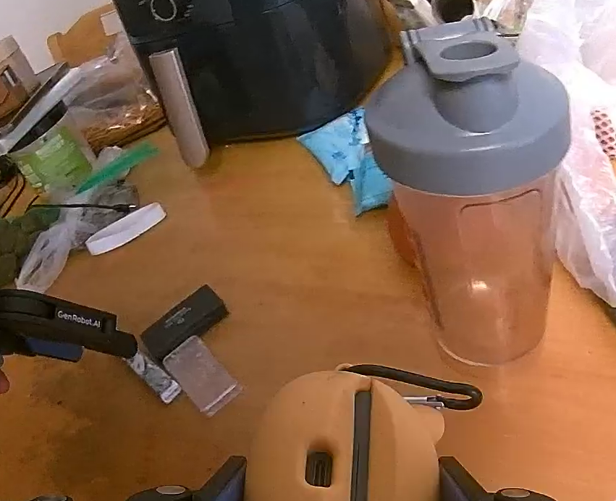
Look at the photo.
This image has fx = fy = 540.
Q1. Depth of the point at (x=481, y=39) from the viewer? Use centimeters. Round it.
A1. 20 centimeters

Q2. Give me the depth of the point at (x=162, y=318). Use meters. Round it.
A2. 0.42 meters

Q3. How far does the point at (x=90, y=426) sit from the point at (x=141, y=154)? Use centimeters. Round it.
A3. 37 centimeters

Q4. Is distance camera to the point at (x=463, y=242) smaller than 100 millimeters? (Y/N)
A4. N

